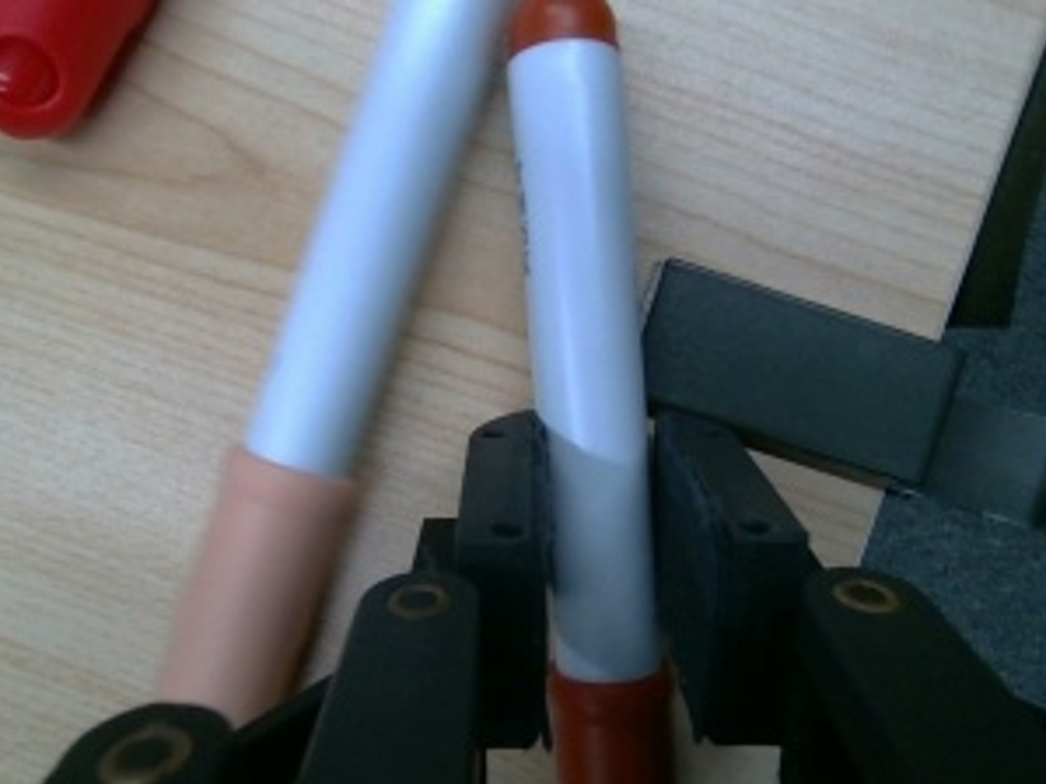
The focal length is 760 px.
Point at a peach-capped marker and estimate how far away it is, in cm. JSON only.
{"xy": [355, 295], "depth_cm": 10.3}
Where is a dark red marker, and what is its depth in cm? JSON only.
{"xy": [585, 316], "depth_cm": 8.2}
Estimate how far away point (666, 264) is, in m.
0.108
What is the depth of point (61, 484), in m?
0.112
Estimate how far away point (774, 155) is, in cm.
11.1
